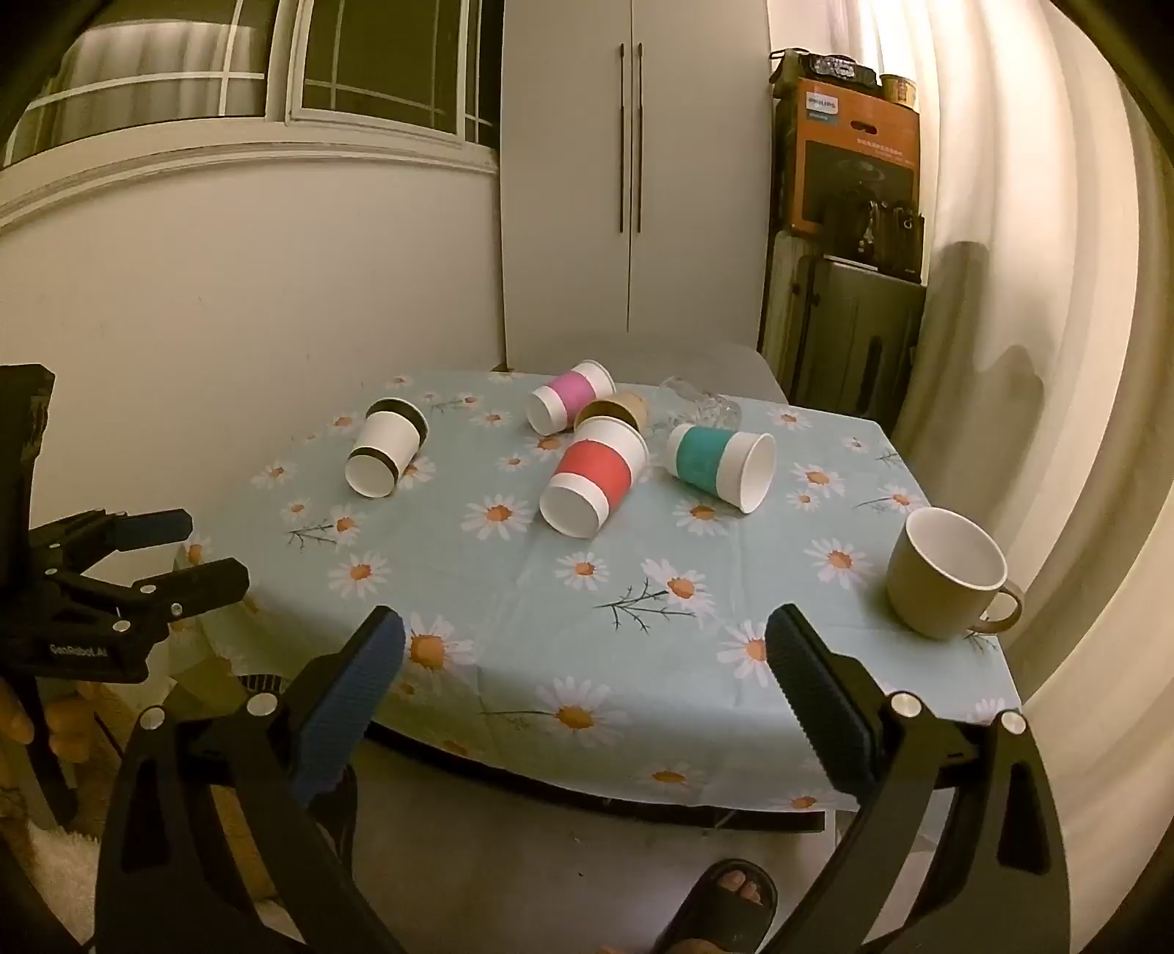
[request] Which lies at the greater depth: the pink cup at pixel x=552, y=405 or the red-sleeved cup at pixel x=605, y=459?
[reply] pink cup
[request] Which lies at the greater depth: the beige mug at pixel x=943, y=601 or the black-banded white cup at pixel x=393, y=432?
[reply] black-banded white cup
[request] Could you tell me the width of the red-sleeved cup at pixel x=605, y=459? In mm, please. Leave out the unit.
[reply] 58
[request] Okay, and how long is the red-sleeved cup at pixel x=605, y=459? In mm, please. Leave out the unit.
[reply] 110
